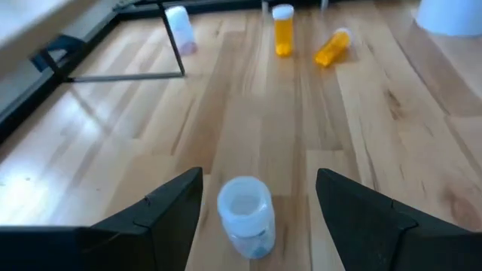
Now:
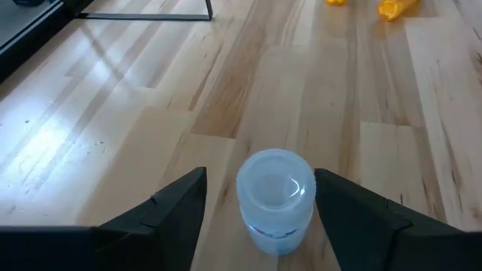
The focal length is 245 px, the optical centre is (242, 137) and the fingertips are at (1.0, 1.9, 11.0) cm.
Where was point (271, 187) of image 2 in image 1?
[242, 203]
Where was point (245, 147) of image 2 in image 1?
[219, 180]
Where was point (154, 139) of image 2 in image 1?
[144, 182]
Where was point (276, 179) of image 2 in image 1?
[245, 198]
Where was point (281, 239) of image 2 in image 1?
[255, 241]
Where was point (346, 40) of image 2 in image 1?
[293, 85]
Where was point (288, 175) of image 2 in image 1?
[254, 194]
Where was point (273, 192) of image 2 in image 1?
[244, 207]
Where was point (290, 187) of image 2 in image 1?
[256, 202]
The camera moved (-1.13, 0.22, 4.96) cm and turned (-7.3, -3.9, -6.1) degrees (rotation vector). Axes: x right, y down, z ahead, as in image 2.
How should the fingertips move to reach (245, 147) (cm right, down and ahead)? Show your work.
Match in image 1: (219, 180)
Lens distortion: small
Corrected for the turn = (219, 180) rotated by (7.3, 3.9, 6.1) degrees = (233, 147)
Disparity in x = 233 - 245 = -12 px
Pixels from centre = 233 - 242 = -9 px
Depth = (focal length * move right - pixels from centre * move ahead) / disparity = (245 * (-1.13) - (-9) * 4.96) / (-12) = (-276.85 - (-44.64)) / (-12) = -232.21 / (-12) = 19.4 cm
Right of the camera = (x - centre x) * depth / focal length = (245 - 242) * 19.4 / 245 = 0.2 cm
Down from the camera = (y - centre y) * depth / focal length = (147 - 137) * 19.4 / 245 = 0.8 cm
Offset = (right, down, depth) - fingertips = (0.2, 0.8, 19.4) - (1.0, 1.9, 11.0) = (-0.8, -1.1, 8.4) cm
Between the fingers? no
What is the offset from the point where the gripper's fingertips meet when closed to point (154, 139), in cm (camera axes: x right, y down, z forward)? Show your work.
Match in image 1: (144, 182)
Lens distortion: small
Corrected for the turn = (144, 182) rotated by (7.3, 3.9, 6.1) degrees = (162, 140)
Disparity in x = 162 - 154 = 8 px, too small to triangulate
Depth ≈ 19.8 cm
Right of the camera = (x - centre x) * depth / focal length = (154 - 242) * 19.8 / 245 = -7.1 cm
Down from the camera = (y - centre y) * depth / focal length = (139 - 137) * 19.8 / 245 = 0.2 cm
Offset = (right, down, depth) - fingertips = (-7.1, 0.2, 19.8) - (1.0, 1.9, 11.0) = (-8.1, -1.7, 8.8) cm
Between the fingers? no
